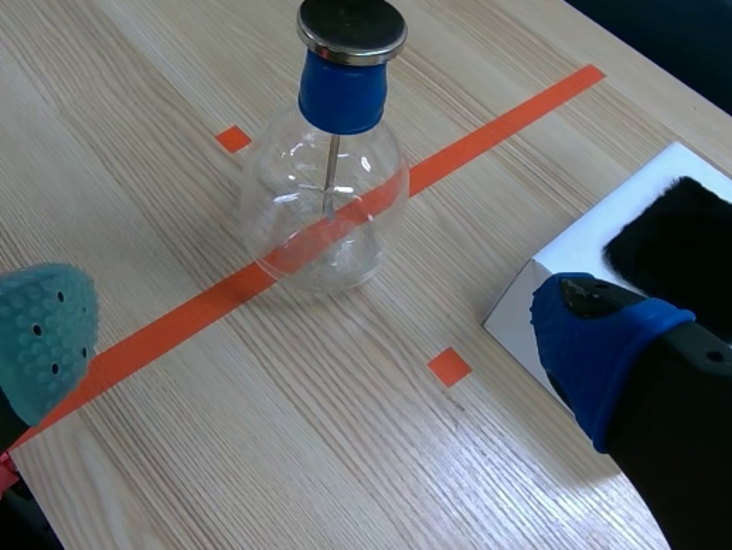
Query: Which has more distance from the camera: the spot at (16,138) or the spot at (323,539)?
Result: spot at (16,138)
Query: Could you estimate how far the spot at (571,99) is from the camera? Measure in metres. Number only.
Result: 0.482
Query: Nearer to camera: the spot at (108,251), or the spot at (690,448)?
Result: spot at (690,448)
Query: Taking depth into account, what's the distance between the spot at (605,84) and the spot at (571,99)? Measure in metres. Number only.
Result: 0.048
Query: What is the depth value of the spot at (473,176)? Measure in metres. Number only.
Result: 0.414
